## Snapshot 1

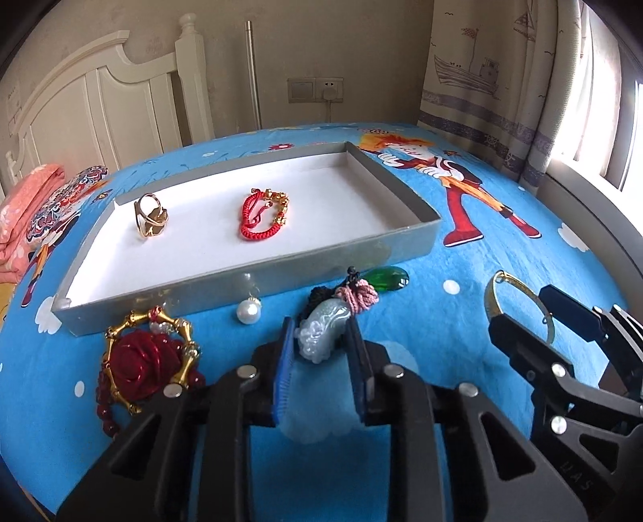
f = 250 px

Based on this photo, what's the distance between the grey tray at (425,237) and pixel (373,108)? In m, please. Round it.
0.75
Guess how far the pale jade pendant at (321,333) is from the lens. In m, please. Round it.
0.11
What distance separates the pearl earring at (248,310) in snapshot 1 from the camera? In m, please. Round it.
0.13
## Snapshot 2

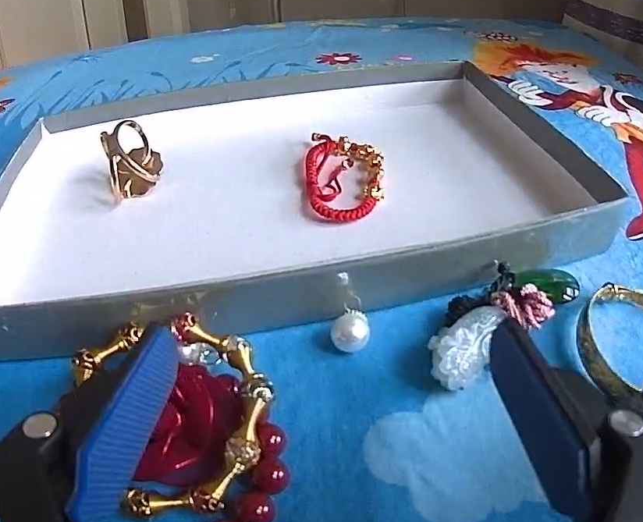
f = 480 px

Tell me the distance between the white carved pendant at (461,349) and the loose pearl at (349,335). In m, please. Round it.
0.04
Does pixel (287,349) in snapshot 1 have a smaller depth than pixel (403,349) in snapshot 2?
Yes
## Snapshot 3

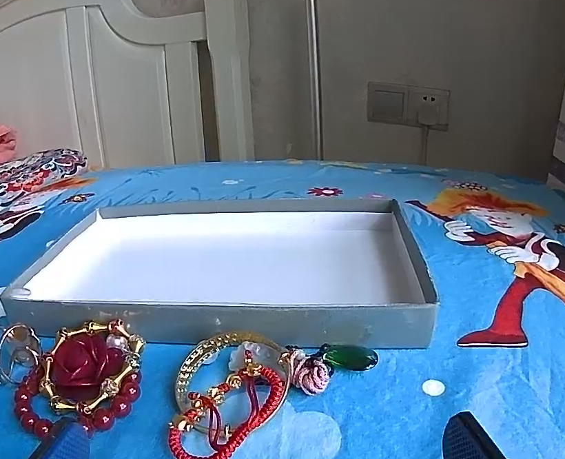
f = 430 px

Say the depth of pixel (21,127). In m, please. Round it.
1.18
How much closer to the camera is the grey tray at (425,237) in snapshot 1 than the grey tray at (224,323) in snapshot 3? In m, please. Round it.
0.08
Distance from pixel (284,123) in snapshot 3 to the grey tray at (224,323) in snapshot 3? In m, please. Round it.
0.79
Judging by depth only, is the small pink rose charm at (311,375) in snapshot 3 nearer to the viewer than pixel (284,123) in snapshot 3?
Yes
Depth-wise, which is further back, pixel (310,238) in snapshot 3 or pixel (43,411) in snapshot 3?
pixel (310,238) in snapshot 3
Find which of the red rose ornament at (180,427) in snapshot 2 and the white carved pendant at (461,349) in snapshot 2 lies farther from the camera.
white carved pendant
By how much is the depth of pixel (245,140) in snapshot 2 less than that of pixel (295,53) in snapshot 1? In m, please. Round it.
0.28
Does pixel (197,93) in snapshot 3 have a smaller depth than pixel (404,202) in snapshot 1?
No
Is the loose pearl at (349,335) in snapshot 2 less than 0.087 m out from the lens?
No
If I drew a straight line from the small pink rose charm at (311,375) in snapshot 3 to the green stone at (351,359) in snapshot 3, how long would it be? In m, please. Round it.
0.03
